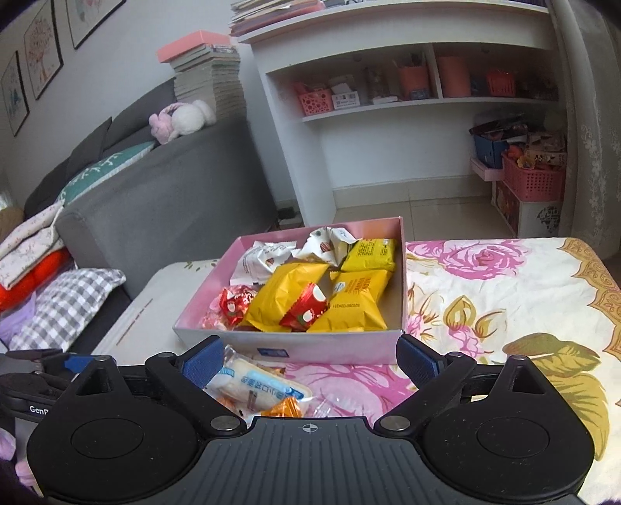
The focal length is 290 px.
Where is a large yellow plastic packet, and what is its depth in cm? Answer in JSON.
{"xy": [369, 253], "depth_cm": 33.3}
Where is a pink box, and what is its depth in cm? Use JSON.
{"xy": [199, 37], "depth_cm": 66.4}
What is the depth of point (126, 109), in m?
0.958
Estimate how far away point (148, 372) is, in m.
0.078
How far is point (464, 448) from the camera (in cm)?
4.4
